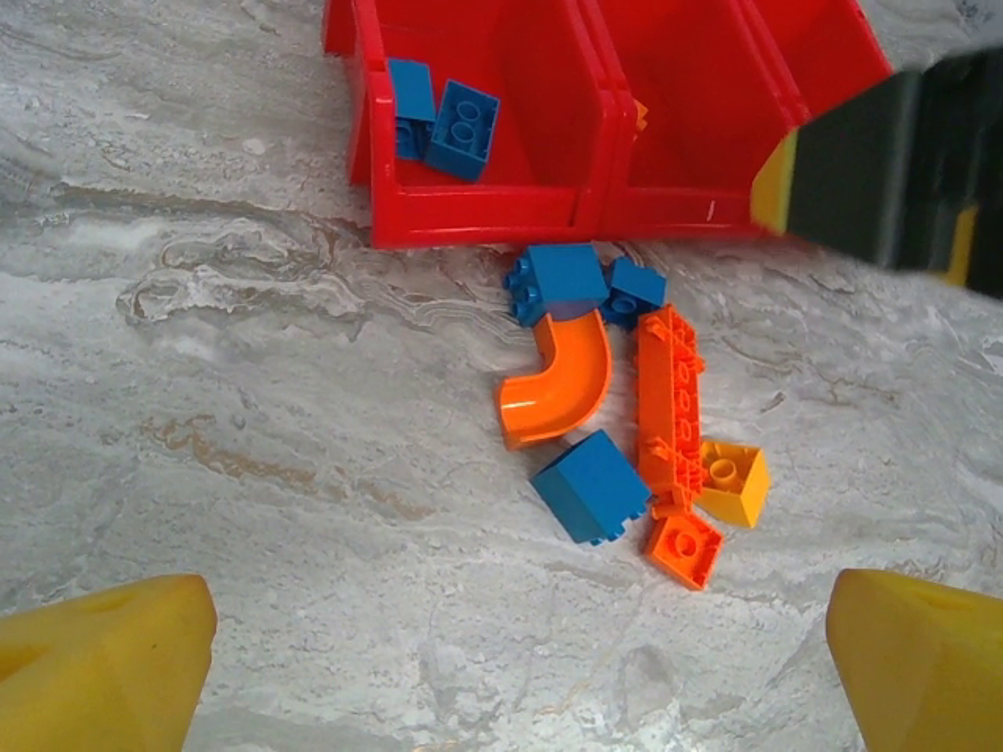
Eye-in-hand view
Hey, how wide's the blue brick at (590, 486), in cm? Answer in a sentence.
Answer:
The real-world width of the blue brick at (590, 486) is close to 4.3 cm.
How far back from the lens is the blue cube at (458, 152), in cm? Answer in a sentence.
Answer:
The estimated depth of the blue cube at (458, 152) from the camera is 32.6 cm.
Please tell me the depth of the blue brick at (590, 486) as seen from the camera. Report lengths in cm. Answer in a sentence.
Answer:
Looking through the camera, the blue brick at (590, 486) is about 27.4 cm away.
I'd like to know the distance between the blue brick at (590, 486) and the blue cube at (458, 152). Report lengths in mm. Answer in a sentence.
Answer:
The segment joining the blue brick at (590, 486) and the blue cube at (458, 152) has a length of 187 mm.
